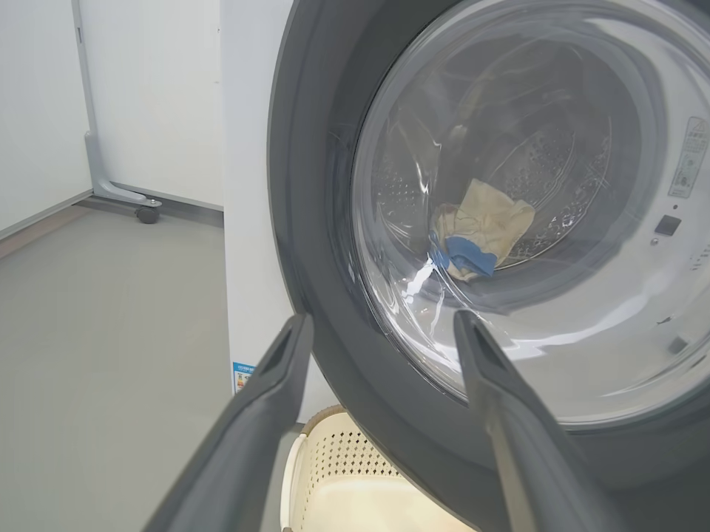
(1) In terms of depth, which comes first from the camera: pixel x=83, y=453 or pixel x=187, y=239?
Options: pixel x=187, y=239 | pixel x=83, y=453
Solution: pixel x=83, y=453
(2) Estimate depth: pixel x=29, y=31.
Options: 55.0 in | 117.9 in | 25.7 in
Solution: 25.7 in
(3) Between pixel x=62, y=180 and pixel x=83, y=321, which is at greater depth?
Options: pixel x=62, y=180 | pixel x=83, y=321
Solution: pixel x=62, y=180
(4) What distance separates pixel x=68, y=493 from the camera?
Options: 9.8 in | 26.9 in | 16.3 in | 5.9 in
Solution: 16.3 in
